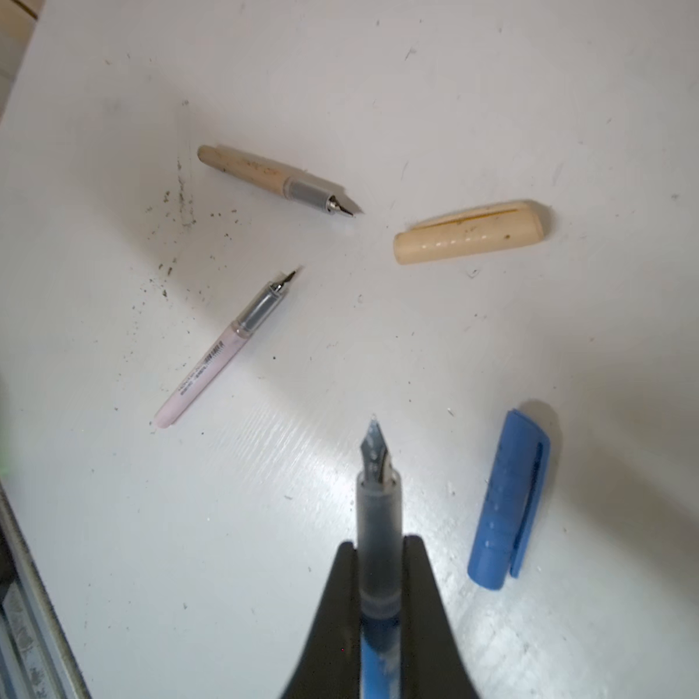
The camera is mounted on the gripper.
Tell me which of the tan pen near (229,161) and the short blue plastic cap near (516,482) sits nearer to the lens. short blue plastic cap
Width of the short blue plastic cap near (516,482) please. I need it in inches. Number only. 0.7
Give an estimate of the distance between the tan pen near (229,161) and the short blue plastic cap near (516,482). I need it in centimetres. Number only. 21.1
